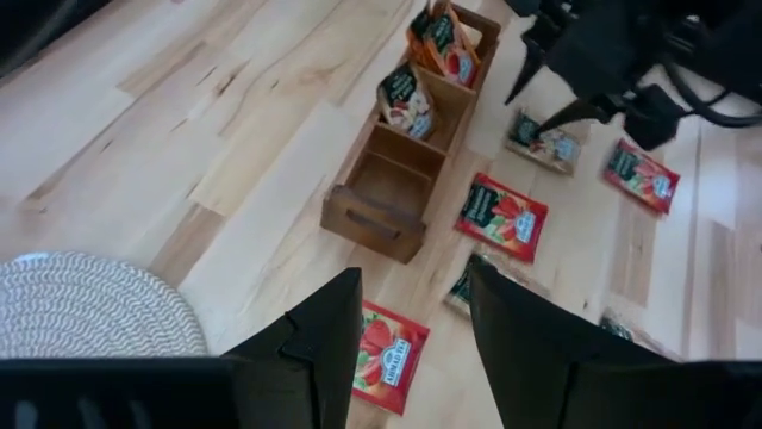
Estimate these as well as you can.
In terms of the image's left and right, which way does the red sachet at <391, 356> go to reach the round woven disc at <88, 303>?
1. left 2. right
1
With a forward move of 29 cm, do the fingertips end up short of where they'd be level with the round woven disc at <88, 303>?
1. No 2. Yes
1
